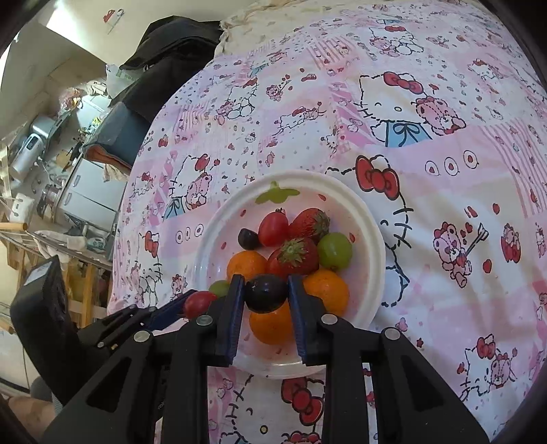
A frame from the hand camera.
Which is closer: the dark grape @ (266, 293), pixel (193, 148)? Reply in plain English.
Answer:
The closer one is the dark grape @ (266, 293).
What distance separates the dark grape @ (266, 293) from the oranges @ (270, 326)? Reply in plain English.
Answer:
Best guess: 0.06 m.
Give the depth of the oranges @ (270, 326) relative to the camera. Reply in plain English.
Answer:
It's roughly 0.15 m from the lens.
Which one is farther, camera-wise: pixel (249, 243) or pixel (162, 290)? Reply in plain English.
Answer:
That's pixel (162, 290).
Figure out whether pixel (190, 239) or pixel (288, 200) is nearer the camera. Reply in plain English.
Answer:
Pixel (288, 200) is in front.
